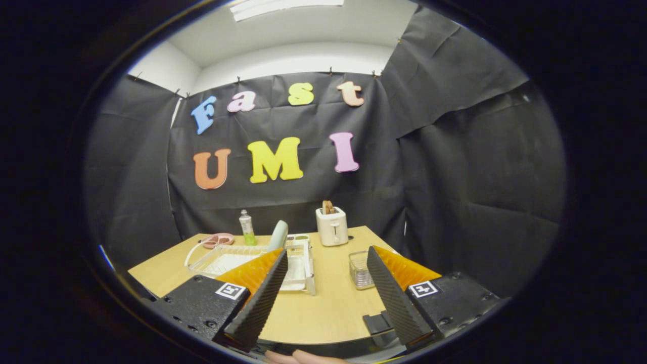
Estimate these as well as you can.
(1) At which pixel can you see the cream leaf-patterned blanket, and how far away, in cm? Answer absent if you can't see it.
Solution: absent
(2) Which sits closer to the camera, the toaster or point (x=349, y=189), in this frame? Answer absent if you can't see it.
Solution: The toaster.
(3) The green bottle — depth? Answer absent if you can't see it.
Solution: 70.6 centimeters.
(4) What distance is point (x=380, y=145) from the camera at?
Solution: 108.1 centimeters.
